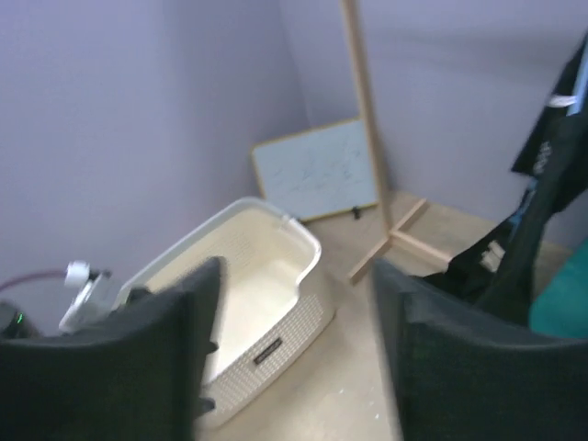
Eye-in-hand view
How much is the distance from the black t-shirt located at x=542, y=203 to point x=338, y=84 (cm)? Answer: 65.2 cm
depth from camera for the black t-shirt located at x=542, y=203
Give it in cm. Answer: 27.0 cm
Say which is nearer to the lens: point x=455, y=162 or point x=505, y=225. Answer: Point x=505, y=225
Of point x=249, y=66 and point x=212, y=332, which sits deeper in the scene? Answer: Point x=249, y=66
How far into the scene is point x=338, y=84, counting from the camera (cm)? Answer: 83.6 cm
Estimate the distance that separates point x=249, y=66 and point x=455, y=162. Give it in cm. Answer: 49.1 cm
Need depth of point x=404, y=304 from the camera. Give it in cm. Answer: 10.4 cm
What's the range from the camera to point x=414, y=299 (cm)? Answer: 9.7 cm
